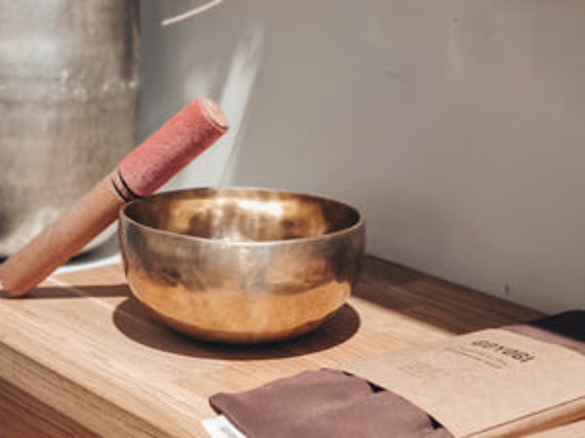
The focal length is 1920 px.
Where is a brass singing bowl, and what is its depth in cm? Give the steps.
Location: (241, 261)
Opposite edges: (122, 257), (360, 264)
Apparent size = sqrt((360 - 122)**2 + (264 - 257)**2) = 238 px
True size ~ 15.6 cm
Depth = focal length * true size / apparent size = 1920 * 15.6 / 238 = 125.8 cm
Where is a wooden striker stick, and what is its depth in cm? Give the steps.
Location: (116, 194)
Opposite edges: (2, 286), (218, 108)
Apparent size = sqrt((218 - 2)**2 + (286 - 108)**2) = 280 px
True size ~ 19.6 cm
Depth = focal length * true size / apparent size = 1920 * 19.6 / 280 = 134.4 cm
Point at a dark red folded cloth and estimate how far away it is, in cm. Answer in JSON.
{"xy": [337, 431], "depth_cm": 110.9}
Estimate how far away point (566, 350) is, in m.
1.22
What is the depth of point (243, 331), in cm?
125.3
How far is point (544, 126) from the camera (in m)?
1.36
